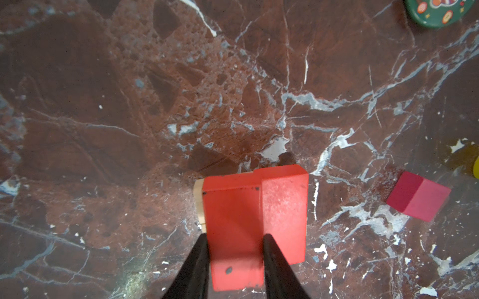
Q1. After a vertical cut through the gripper's center, which piece, left or right, should I keep to get rid of the green round badge?
(A) left
(B) right
A1. (A)

Q2. Scanning sideways across the image, starting from which edge, right or left, would the green round badge turn up sooner?
(A) left
(B) right
A2. (B)

Q3. Suppose the photo is turned upside down. Does the magenta cube @ <418, 196> end up nearer the top than the green round badge?
(A) yes
(B) no
A3. (A)

